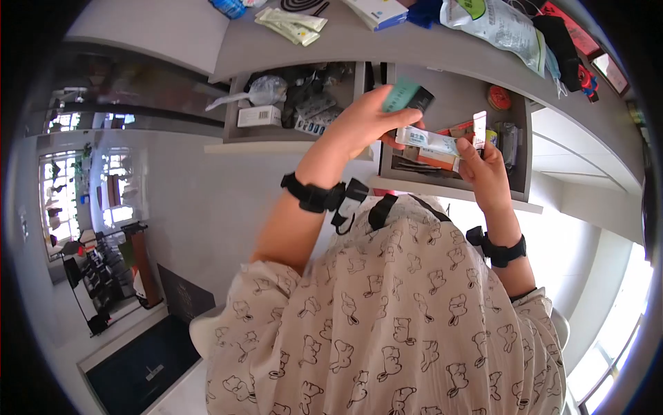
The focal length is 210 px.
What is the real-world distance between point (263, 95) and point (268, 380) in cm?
50.4

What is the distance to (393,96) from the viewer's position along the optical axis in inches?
9.34

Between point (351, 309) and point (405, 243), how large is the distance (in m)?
0.111

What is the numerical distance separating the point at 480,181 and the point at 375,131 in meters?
0.155

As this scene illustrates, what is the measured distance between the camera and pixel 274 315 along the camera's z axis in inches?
7.82

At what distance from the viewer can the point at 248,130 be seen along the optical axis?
467mm

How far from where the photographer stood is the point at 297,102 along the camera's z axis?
0.455 m

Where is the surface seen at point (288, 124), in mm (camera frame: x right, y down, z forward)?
(-114, -219, 475)

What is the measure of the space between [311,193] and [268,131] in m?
0.313

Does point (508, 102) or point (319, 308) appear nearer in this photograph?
point (319, 308)

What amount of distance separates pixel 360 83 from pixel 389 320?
15.69 inches

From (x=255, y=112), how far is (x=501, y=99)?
1.960 feet

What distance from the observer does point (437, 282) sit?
0.697 ft

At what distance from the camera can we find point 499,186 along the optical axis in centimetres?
21.5

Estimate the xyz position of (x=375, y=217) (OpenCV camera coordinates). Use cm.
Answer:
(7.0, 0.5, 36.0)

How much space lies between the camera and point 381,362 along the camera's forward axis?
13.6 centimetres

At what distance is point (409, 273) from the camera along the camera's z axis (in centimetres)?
22.8

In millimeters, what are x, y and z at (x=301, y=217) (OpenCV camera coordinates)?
(-44, 4, 272)

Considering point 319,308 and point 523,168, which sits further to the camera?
point 523,168

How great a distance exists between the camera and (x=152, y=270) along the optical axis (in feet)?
6.129
